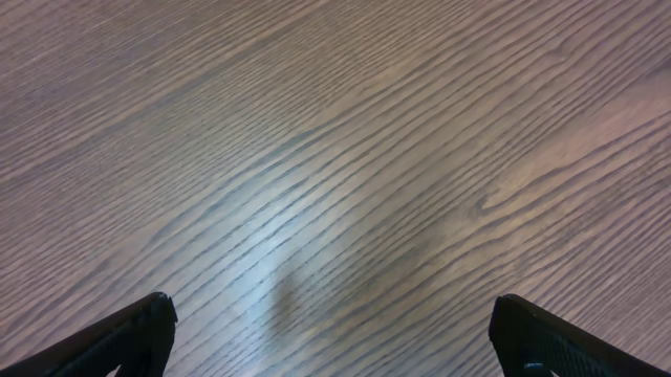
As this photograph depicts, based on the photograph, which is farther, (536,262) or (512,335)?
(536,262)

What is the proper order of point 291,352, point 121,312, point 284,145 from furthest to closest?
1. point 284,145
2. point 291,352
3. point 121,312

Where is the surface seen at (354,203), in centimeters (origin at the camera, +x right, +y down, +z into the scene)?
(1.7, 1.2, 25.3)

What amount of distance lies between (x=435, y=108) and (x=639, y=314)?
208 mm

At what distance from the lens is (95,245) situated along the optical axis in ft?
0.799

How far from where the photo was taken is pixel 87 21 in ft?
0.915

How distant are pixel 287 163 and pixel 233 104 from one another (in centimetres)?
6.6

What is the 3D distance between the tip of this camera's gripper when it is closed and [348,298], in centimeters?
15.2

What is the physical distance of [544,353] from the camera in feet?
0.239

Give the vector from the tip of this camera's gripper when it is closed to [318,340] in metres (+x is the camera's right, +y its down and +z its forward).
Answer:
(-0.010, 0.071, 0.139)

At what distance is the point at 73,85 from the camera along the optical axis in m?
0.268

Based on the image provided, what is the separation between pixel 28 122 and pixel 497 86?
37.0 centimetres

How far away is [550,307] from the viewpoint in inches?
9.48

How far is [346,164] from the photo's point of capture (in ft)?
0.849

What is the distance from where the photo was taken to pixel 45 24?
277mm

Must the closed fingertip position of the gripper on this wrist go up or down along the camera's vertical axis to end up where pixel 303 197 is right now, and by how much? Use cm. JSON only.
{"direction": "up", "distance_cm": 2.7}

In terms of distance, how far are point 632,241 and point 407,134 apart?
185 mm

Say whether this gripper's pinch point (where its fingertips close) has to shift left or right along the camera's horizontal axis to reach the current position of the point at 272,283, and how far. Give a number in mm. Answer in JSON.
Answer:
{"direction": "left", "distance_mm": 43}

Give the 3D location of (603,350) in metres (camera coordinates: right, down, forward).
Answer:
(0.050, 0.030, 0.062)

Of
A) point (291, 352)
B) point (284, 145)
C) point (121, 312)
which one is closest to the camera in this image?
point (121, 312)

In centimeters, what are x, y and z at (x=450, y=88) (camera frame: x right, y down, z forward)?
(9.5, -7.9, 27.3)

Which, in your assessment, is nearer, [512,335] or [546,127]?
[512,335]

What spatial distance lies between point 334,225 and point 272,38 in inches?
6.39

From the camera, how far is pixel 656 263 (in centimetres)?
24.8

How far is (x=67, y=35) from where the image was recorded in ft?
0.906

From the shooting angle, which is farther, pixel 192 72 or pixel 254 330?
pixel 192 72

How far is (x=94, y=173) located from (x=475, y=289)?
29.4cm
